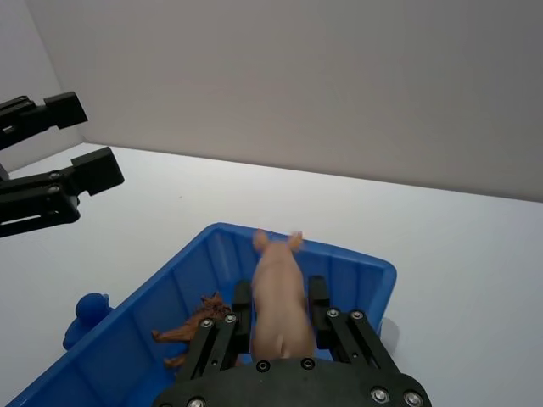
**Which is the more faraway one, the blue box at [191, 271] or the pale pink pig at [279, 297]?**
the blue box

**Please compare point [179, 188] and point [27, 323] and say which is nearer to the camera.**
point [27, 323]

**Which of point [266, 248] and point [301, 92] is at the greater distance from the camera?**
point [301, 92]

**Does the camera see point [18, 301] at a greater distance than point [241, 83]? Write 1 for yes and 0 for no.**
0

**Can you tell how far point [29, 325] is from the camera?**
331 millimeters

